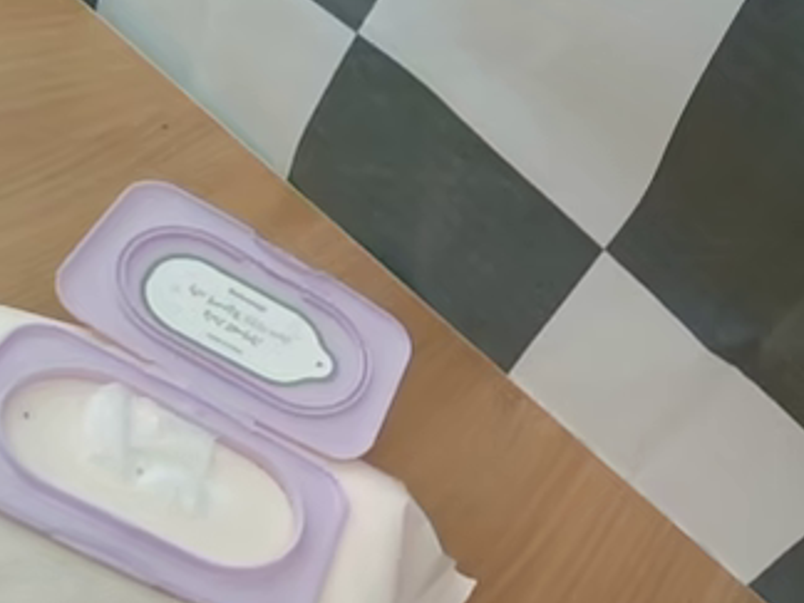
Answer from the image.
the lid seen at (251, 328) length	0.110 m.
